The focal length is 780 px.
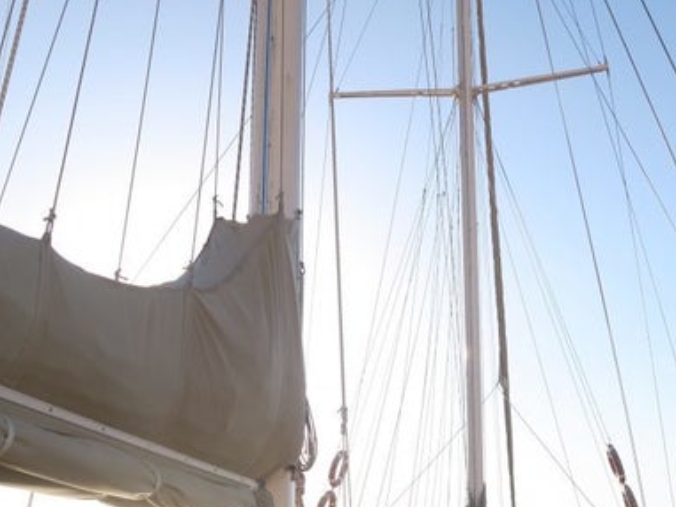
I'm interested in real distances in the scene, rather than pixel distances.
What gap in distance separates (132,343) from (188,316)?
52 centimetres

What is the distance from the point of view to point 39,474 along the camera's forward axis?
3071 mm

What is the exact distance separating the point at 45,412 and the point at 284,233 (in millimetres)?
2352

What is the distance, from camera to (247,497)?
14.5ft

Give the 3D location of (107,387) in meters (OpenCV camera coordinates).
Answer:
(-0.98, 0.57, 3.33)

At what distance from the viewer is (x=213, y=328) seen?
13.5 feet

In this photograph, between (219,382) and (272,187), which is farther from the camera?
(272,187)

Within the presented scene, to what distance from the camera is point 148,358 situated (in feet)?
11.7

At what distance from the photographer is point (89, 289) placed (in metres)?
3.43

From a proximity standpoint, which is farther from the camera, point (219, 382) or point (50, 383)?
point (219, 382)

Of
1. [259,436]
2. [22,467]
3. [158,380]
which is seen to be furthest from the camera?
[259,436]

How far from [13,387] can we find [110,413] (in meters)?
0.48

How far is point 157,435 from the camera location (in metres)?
3.67

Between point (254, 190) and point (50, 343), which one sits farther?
point (254, 190)

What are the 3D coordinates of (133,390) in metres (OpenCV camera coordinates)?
(-0.90, 0.61, 3.45)

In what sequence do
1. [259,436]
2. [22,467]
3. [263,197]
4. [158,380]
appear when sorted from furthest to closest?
1. [263,197]
2. [259,436]
3. [158,380]
4. [22,467]

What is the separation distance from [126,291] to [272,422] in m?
1.30

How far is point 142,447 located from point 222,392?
1.87 feet

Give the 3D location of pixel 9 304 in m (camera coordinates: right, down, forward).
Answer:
(-1.22, 0.19, 2.96)

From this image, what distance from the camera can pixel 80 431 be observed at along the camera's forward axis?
3272 millimetres

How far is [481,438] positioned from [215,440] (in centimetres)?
1005

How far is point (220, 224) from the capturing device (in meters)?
4.99

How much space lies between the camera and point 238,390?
413 centimetres
